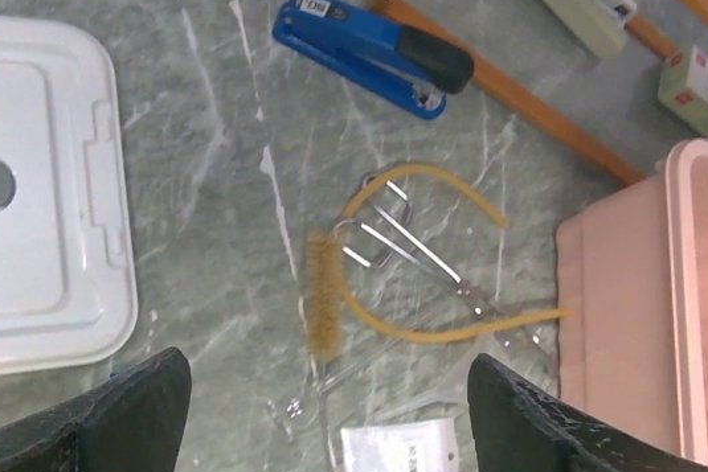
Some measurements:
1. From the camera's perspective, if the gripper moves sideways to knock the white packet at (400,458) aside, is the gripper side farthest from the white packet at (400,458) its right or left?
left
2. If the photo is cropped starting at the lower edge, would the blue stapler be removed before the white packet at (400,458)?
no
